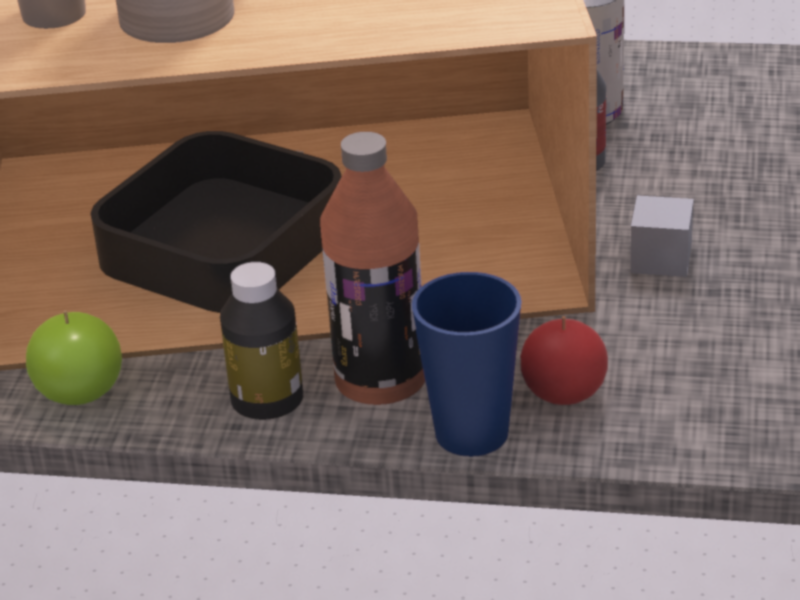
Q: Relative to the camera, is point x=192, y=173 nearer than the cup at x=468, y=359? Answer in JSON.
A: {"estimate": false}
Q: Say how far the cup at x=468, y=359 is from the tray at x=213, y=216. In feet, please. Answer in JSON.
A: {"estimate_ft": 1.3}
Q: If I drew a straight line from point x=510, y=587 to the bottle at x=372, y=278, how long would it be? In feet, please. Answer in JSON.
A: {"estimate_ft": 3.4}
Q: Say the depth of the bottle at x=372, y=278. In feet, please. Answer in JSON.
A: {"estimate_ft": 4.4}
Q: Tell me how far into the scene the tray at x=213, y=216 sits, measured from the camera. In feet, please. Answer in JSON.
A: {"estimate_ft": 5.2}
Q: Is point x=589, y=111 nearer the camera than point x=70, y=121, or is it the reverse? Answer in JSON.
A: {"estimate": "point x=589, y=111"}
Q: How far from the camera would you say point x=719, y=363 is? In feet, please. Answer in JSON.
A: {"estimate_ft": 4.6}
